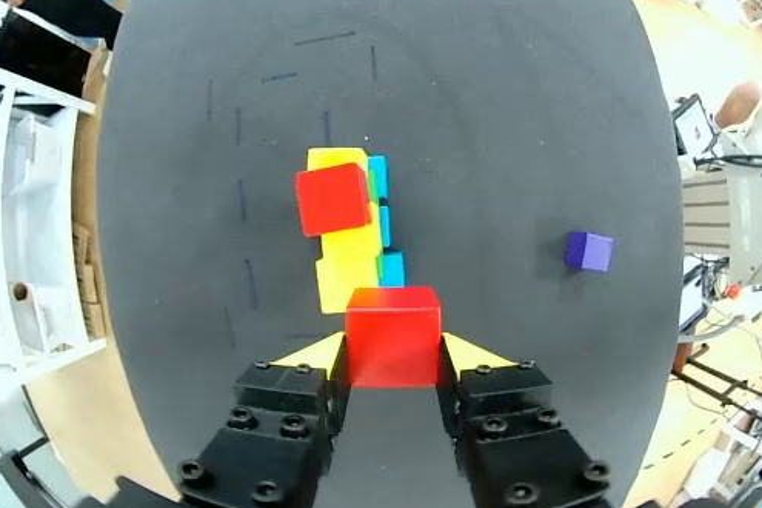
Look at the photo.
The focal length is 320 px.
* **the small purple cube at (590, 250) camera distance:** 23 cm
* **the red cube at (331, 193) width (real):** 3 cm
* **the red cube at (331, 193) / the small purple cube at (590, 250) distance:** 21 cm
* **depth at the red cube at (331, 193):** 14 cm
